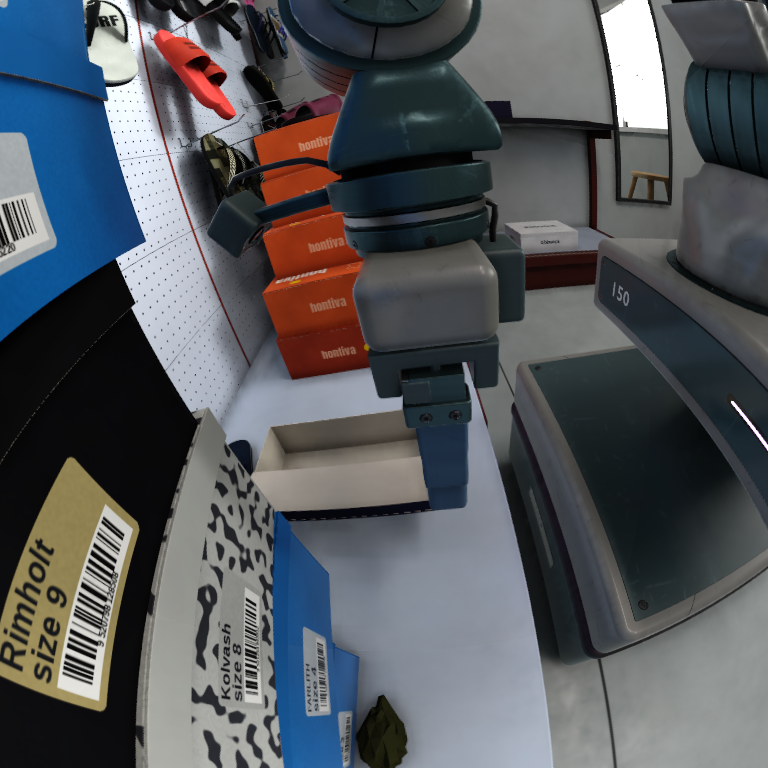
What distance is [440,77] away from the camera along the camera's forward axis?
0.080 meters

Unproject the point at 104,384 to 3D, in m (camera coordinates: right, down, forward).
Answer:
(-0.099, 0.000, 0.092)

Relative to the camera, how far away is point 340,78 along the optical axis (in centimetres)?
9.0

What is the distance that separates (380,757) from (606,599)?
0.270 metres

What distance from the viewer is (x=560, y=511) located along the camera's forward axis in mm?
361

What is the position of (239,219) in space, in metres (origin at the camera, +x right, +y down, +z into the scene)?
(-0.066, -0.076, 0.134)

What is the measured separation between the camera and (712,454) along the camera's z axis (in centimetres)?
28.4

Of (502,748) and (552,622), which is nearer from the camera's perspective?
(502,748)

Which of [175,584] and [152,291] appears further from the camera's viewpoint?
[152,291]

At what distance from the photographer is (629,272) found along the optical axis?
0.263m

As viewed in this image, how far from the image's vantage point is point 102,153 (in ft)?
0.286

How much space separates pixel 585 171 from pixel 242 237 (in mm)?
1834

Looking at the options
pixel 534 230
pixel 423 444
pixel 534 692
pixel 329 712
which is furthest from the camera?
pixel 534 230

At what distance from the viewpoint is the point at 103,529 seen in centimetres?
7.4

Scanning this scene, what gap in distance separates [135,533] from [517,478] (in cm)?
60.4

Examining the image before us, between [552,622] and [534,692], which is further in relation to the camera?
[552,622]

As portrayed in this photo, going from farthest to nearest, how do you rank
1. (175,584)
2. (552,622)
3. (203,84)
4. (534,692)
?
(203,84) → (552,622) → (534,692) → (175,584)

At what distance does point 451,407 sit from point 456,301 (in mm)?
40

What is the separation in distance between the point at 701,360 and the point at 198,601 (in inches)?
13.65

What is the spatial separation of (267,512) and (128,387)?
13.2 cm

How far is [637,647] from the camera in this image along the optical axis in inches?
11.96

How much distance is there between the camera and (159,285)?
53.1 centimetres

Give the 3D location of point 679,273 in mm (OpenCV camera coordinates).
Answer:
(268, -100, 214)
